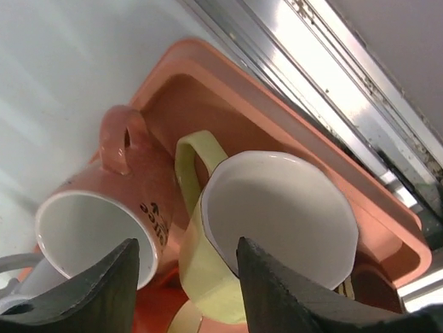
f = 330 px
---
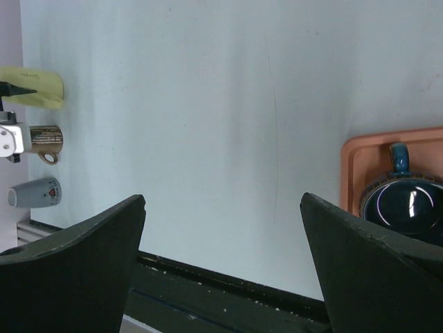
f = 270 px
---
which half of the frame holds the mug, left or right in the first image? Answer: left
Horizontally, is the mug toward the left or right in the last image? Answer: right
